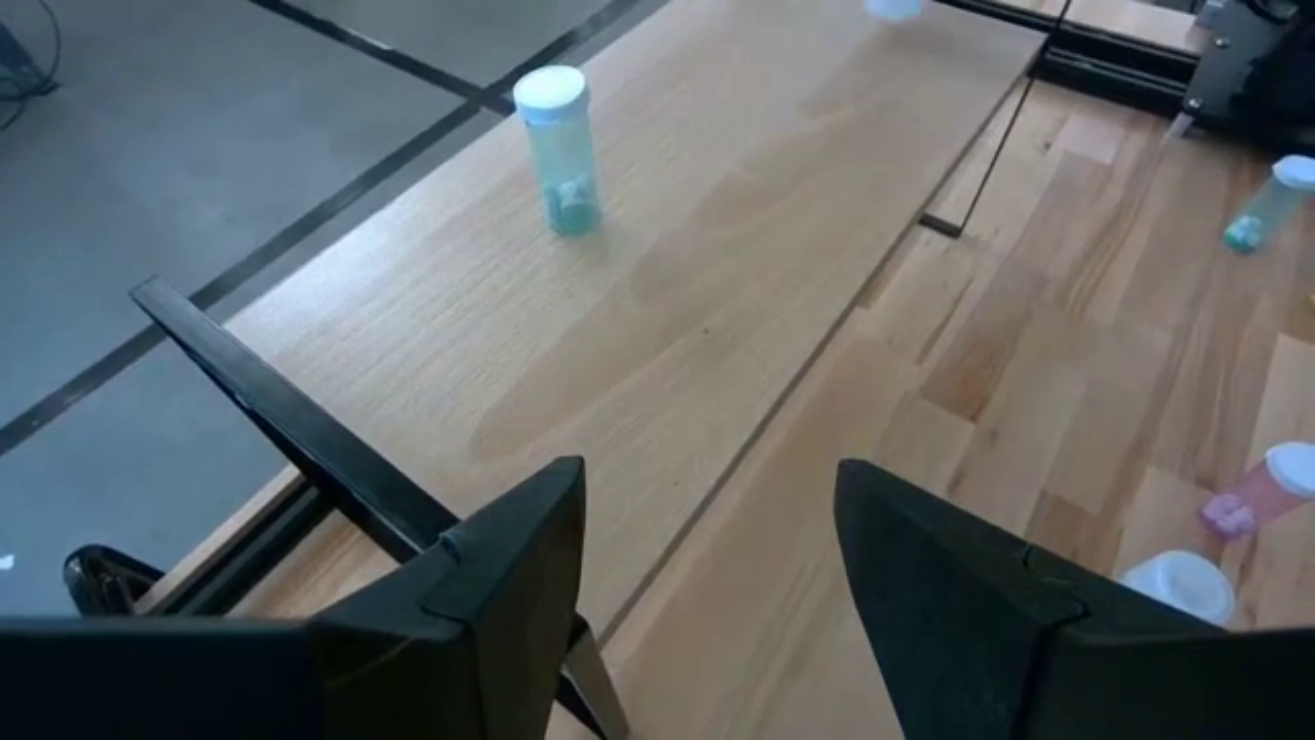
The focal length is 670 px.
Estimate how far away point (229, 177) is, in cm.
190.0
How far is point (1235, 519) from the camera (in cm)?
34.0
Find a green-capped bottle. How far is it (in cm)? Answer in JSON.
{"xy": [557, 149], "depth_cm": 25.0}
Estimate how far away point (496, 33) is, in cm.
231.2
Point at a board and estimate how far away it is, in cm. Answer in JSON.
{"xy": [679, 290], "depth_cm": 26.2}
